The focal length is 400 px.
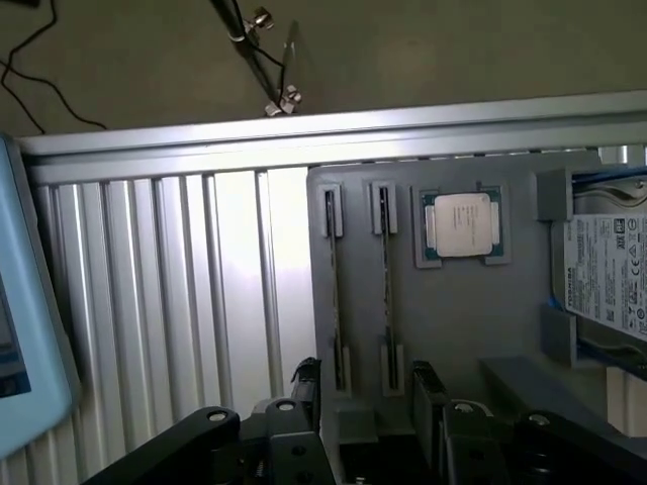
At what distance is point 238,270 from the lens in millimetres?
298

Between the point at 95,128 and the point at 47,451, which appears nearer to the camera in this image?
the point at 47,451

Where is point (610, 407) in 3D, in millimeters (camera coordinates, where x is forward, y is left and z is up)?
(289, -211, -118)

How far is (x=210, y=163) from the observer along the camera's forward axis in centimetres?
29.3

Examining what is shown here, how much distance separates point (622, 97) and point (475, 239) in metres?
0.149

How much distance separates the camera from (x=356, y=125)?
28.7 cm

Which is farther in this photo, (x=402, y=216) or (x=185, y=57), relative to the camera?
(x=185, y=57)

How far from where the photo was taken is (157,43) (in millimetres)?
1187

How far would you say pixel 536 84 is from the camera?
1119mm

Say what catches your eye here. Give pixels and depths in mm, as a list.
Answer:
- square silver processor (463,223): 266 mm
- ram (385,293): 276 mm
- grey drive (607,274): 214 mm
- slatted tabletop (202,293): 300 mm
- grey parts holder (455,333): 282 mm

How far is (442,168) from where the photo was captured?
0.912 feet

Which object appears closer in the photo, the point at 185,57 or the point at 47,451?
the point at 47,451

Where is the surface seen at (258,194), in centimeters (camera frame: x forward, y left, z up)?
(29.6, 4.8, 3.9)

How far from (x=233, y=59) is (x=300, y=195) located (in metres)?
1.063

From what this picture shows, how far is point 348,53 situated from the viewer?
1.125 metres

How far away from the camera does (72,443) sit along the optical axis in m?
0.309

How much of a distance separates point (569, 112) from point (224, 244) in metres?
0.266

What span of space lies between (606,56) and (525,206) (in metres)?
1.173
